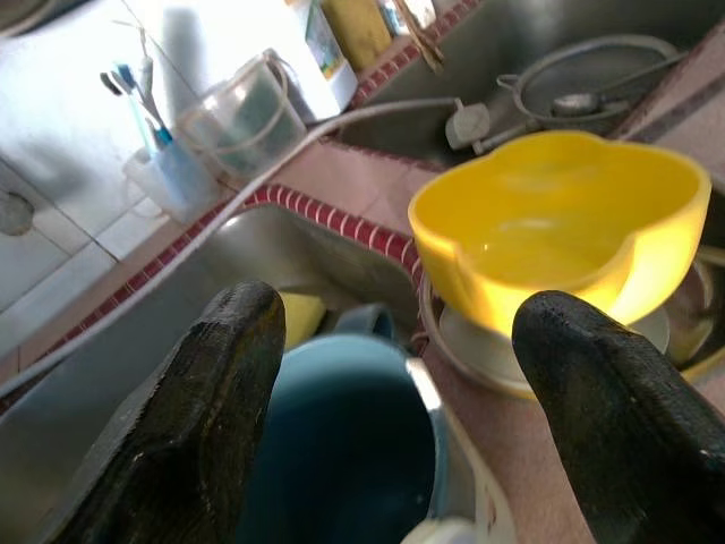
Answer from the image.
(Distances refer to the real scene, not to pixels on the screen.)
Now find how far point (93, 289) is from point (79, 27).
About 0.260 m
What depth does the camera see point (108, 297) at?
About 0.465 m
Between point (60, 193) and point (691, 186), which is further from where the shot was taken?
Point (60, 193)
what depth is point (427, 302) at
About 0.224 m
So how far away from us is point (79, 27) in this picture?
About 0.430 m
